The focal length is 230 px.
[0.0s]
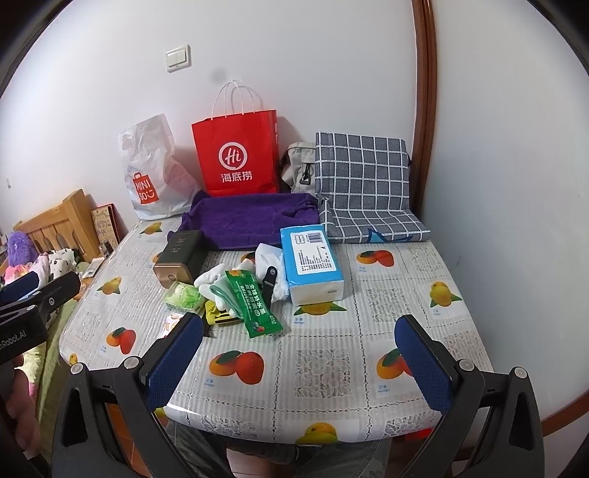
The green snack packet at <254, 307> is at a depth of 34 cm.
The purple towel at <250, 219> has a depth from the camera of 60 cm.
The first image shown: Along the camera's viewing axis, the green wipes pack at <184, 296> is 36 cm out.
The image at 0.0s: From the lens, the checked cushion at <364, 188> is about 58 cm away.
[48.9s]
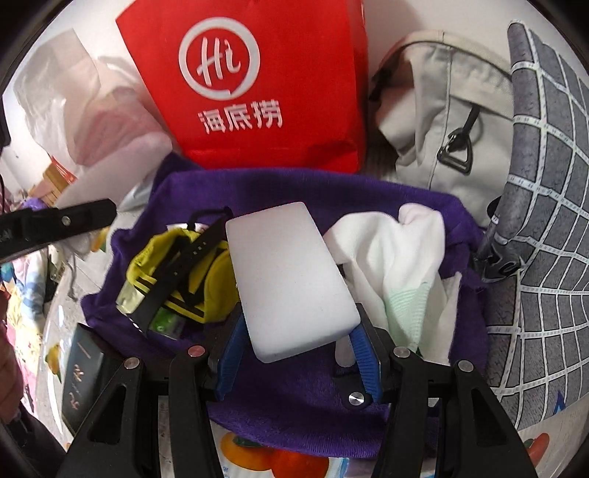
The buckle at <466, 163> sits 14 cm from the camera.
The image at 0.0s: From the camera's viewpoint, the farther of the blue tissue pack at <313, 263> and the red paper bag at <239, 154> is the red paper bag.
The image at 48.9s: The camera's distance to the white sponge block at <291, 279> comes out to 11 cm.
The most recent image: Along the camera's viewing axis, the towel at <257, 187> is 22 cm out.
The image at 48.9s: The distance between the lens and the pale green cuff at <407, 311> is 10 cm.
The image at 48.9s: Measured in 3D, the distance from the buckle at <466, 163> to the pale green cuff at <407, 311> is 14 cm.
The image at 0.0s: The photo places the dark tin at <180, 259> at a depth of 39 cm.
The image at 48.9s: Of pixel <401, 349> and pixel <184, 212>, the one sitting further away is pixel <184, 212>.
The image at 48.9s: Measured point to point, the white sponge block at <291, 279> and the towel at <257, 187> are 14 cm apart.
